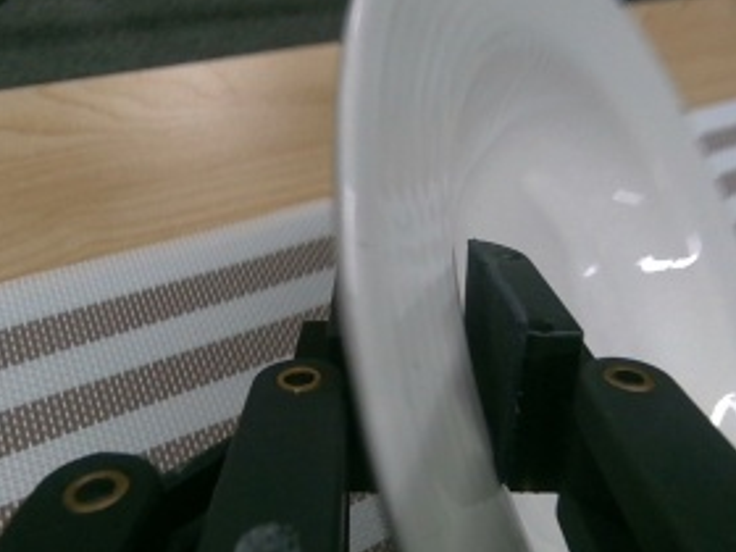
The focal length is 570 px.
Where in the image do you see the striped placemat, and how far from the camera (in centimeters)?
[11, 350], 15.1 centimeters

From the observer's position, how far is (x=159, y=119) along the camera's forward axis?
8.96 inches

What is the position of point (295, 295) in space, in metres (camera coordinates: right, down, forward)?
(-0.023, 0.006, 0.179)

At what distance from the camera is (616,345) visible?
0.609 ft

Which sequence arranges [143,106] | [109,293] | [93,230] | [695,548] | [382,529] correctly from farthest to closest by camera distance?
[143,106], [93,230], [109,293], [382,529], [695,548]

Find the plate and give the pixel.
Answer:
(550, 166)

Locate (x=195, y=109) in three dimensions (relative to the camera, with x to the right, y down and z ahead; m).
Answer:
(-0.071, -0.068, 0.235)

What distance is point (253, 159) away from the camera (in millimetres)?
228

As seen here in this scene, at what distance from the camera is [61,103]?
0.220m

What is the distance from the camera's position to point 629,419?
0.212 ft

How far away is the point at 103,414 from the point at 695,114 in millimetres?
298

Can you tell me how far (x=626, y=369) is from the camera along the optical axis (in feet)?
0.245

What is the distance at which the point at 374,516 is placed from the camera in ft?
0.478

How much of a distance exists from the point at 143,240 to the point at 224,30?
1.226m

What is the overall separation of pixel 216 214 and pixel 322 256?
49 mm

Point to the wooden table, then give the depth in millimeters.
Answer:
(77, 180), 205 millimeters

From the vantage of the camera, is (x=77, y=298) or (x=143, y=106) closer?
(x=77, y=298)

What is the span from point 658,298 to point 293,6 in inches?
54.29

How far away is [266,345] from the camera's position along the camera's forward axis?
0.554 ft

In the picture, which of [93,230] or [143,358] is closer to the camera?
[143,358]
